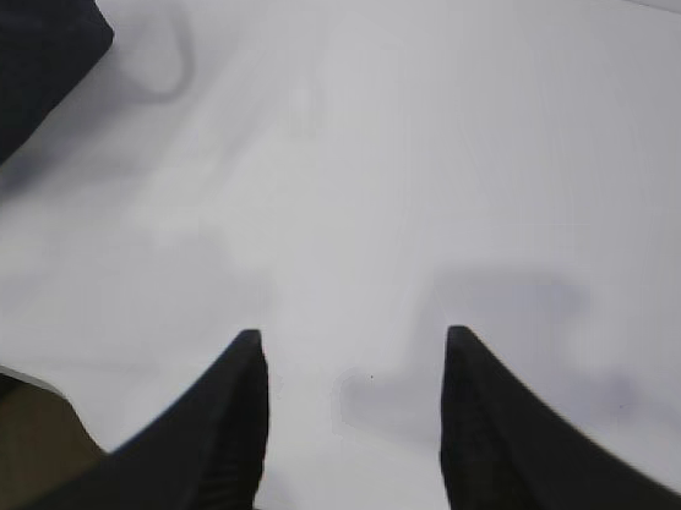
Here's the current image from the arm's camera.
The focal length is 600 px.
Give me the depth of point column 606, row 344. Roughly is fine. 0.39 meters
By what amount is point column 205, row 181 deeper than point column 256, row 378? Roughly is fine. 0.34 meters
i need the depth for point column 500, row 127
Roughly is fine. 0.50 meters
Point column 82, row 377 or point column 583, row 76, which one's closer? Point column 82, row 377
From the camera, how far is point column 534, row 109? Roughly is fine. 0.51 meters
